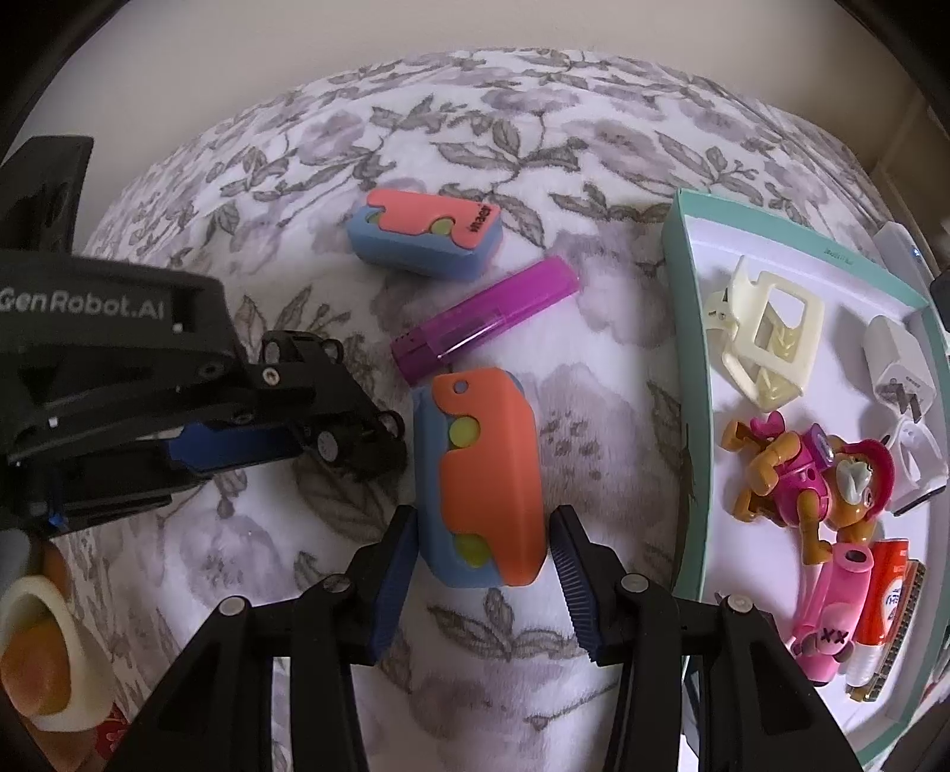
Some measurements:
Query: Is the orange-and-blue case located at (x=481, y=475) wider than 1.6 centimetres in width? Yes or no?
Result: yes
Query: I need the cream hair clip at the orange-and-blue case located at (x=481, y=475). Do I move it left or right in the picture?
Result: left
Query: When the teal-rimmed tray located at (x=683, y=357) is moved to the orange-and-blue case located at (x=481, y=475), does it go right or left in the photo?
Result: left
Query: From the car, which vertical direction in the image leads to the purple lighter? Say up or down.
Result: up
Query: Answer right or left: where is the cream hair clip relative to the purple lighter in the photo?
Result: right
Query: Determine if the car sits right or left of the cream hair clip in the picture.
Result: left
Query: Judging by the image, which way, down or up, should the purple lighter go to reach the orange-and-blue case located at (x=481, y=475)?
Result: down
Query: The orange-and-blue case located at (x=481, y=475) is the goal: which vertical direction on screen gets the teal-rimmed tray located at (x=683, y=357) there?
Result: down
